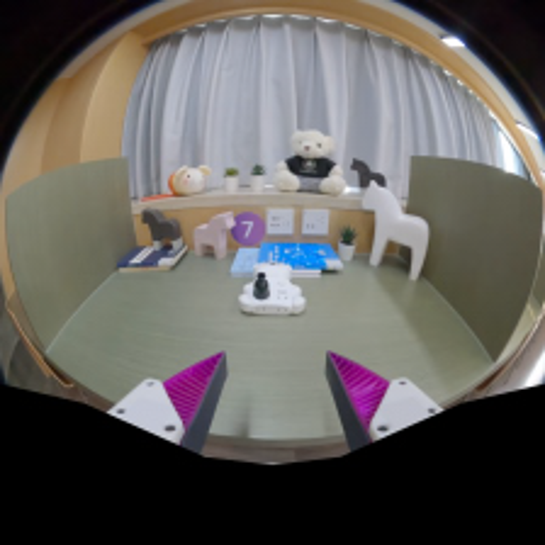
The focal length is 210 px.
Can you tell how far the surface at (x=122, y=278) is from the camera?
0.550 m.
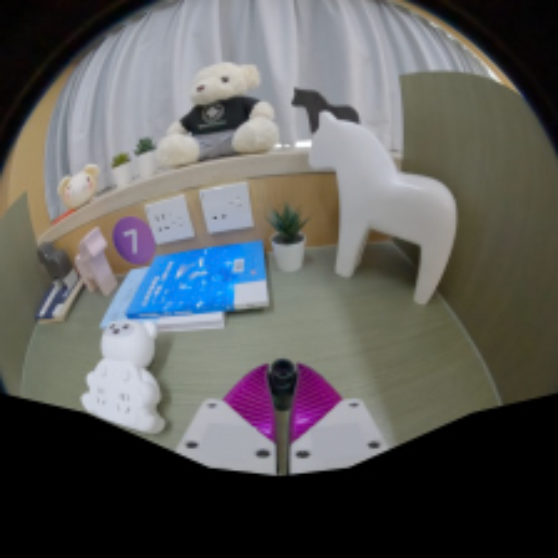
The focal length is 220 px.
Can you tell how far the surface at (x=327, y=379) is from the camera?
0.220 m.
